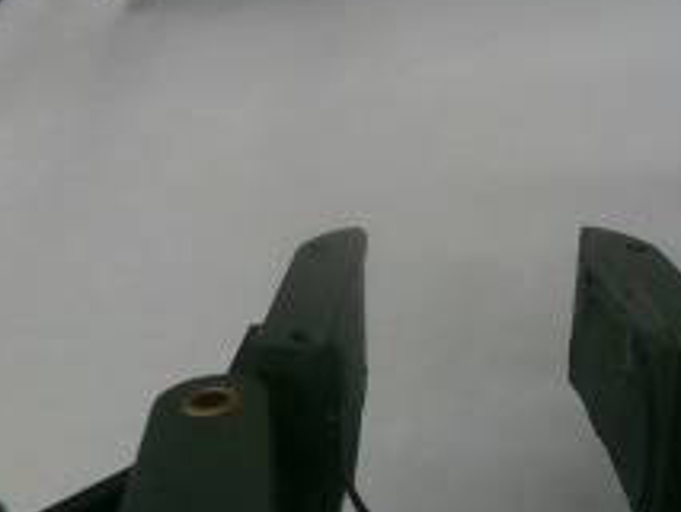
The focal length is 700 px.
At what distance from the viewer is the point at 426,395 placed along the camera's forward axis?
13.5 cm

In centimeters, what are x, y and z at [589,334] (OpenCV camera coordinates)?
(3.4, 1.1, 9.2)

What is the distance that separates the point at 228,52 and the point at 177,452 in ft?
0.65

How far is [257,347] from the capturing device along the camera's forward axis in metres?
0.08

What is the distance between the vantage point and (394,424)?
0.14 m

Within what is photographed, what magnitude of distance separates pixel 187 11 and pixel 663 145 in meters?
0.19

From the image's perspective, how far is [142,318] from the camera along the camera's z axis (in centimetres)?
18.4

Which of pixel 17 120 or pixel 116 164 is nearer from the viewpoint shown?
pixel 116 164

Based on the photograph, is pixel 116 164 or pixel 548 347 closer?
pixel 548 347

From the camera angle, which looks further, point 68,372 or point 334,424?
point 68,372

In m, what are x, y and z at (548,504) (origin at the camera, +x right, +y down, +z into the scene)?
(0.035, 0.042, 0.114)

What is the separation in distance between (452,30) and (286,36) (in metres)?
0.06

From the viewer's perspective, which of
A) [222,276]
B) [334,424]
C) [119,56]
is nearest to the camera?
[334,424]

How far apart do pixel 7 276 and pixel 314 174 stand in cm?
10.1

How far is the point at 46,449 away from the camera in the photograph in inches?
6.76

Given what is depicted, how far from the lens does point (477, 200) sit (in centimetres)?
15.7

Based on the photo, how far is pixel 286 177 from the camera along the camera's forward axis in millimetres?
191

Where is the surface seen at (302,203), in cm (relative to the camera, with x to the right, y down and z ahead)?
(-1.0, -1.4, 18.3)

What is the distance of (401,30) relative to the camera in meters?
0.21

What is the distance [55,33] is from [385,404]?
0.24 meters

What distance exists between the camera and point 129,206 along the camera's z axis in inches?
8.39

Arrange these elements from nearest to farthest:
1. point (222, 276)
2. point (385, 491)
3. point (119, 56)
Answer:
point (385, 491) → point (222, 276) → point (119, 56)

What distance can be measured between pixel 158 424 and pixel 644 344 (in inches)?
2.01
